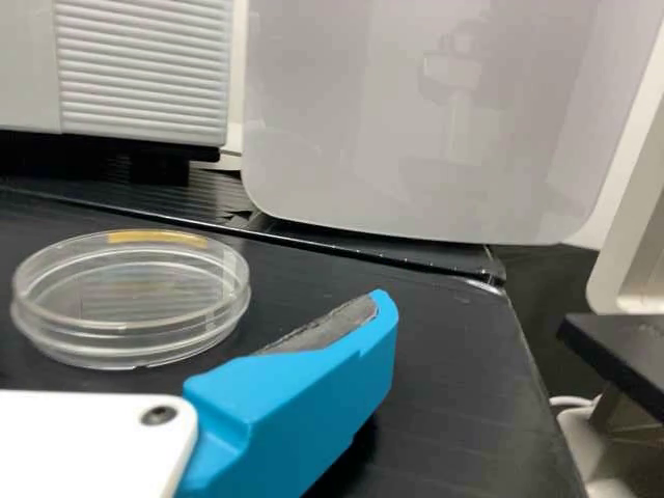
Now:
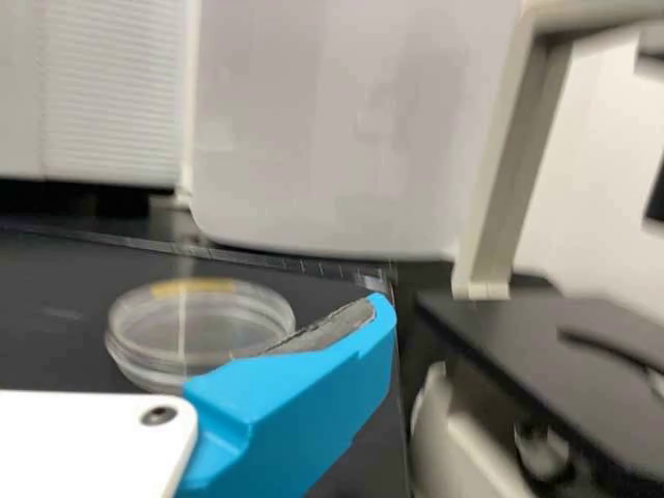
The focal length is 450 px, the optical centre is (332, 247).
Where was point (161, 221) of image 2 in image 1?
[202, 188]
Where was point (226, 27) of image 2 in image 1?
out of view
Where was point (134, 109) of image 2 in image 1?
[167, 45]
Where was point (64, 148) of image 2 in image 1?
[85, 96]
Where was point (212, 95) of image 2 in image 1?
[268, 18]
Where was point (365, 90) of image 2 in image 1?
out of view
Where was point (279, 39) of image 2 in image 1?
out of view
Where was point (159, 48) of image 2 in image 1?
out of view
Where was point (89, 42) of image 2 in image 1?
out of view
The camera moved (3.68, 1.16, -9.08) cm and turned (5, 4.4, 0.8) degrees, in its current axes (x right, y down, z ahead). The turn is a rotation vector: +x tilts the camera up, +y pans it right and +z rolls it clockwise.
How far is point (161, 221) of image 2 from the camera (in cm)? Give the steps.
Match in image 1: (202, 188)
Lens distortion: small
Corrected for the turn = (202, 188) rotated by (-5, -4.4, -0.8) degrees = (164, 229)
Shift in y = 229 − 221 = 8 px, too small to triangulate
Depth by eye ≈ 48.3 cm
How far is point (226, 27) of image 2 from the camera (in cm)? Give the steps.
Match in image 1: out of view, so can't triangulate
Depth by eye ≈ 35.6 cm
